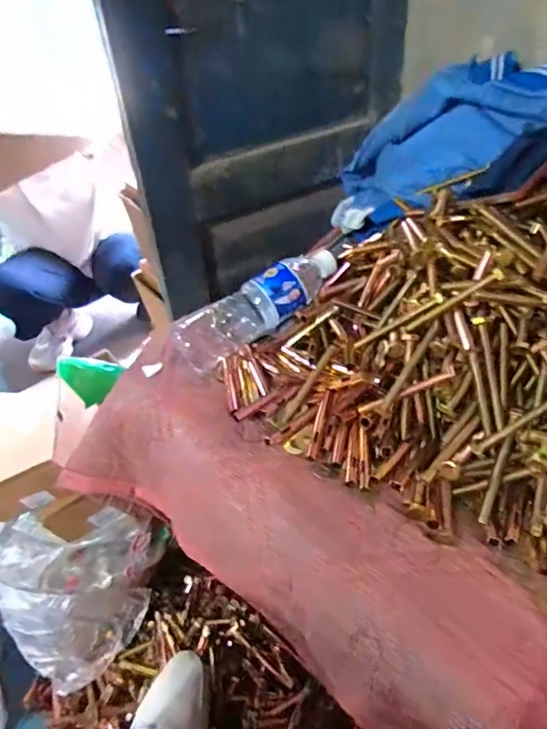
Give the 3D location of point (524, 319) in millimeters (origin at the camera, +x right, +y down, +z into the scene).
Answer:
(232, -42, 438)

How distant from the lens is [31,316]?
1149 mm

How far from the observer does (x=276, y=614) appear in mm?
421

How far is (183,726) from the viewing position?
500 mm

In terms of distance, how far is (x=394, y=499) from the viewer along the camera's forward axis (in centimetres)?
42.3

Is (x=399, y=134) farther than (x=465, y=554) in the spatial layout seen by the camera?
Yes

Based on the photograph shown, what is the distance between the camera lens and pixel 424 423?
47.6 centimetres

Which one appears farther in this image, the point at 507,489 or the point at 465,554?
the point at 507,489

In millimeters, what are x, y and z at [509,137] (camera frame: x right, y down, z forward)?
(275, -264, 549)

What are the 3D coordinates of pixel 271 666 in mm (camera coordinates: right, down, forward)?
(-2, 359, 561)

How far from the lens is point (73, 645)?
0.708 m

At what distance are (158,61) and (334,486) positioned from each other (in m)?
0.564

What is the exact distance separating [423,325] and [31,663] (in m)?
0.758

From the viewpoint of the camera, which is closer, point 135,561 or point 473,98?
point 473,98

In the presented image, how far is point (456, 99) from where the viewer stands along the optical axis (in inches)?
22.51

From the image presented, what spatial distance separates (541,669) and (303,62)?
2.613ft

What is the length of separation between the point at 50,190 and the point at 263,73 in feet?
1.942

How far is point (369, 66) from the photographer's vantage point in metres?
0.775

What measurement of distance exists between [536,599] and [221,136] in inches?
27.17

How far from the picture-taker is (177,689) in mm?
530

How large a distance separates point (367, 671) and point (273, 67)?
2.504 ft

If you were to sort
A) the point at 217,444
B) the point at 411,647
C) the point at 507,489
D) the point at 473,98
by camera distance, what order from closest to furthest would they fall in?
the point at 411,647
the point at 507,489
the point at 217,444
the point at 473,98

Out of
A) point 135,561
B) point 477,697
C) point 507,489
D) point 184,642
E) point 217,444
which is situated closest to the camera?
point 477,697
